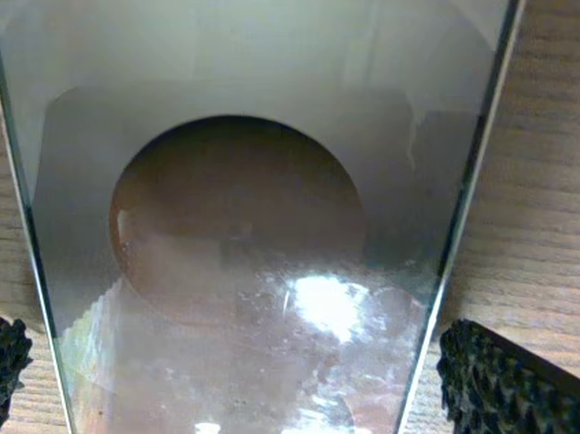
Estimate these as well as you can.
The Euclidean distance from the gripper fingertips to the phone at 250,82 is 5.6 cm.
